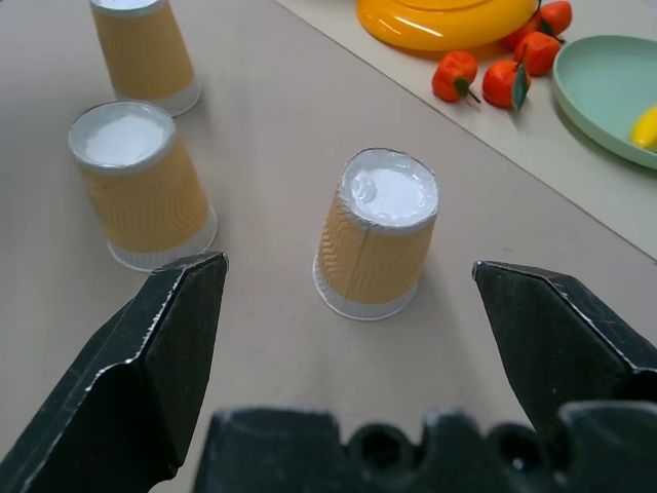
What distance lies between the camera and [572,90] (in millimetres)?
392

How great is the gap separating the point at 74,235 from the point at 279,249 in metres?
0.138

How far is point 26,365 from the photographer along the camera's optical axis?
0.220m

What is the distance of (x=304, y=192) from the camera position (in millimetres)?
308

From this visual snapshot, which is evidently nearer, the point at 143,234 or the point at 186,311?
the point at 186,311

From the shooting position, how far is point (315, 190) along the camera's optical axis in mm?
309

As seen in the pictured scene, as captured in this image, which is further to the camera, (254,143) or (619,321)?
(254,143)

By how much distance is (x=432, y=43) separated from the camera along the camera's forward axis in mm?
398

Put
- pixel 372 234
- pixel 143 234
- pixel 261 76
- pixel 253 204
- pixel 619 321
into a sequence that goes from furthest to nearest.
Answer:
pixel 261 76 → pixel 253 204 → pixel 143 234 → pixel 372 234 → pixel 619 321

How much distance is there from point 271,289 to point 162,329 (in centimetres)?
19.7

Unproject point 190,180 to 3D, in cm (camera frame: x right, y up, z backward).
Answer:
(-7.9, 3.8, -23.7)

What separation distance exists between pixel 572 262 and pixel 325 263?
0.182 meters

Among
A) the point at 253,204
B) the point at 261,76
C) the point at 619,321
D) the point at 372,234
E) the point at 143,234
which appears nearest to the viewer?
the point at 619,321

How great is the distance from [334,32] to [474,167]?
0.769 feet

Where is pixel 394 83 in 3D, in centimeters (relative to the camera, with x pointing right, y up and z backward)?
(6.9, 15.8, -39.7)

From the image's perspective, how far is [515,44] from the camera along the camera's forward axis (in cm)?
42.1

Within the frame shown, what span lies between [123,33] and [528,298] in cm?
31.4

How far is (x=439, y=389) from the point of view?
9.04 inches

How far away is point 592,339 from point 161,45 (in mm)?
328

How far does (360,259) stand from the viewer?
0.698 feet

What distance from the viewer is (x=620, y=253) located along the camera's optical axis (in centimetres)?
29.4

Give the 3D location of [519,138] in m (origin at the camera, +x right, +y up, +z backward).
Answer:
(0.174, 0.095, -0.359)

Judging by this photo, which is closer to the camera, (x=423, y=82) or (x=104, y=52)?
(x=104, y=52)
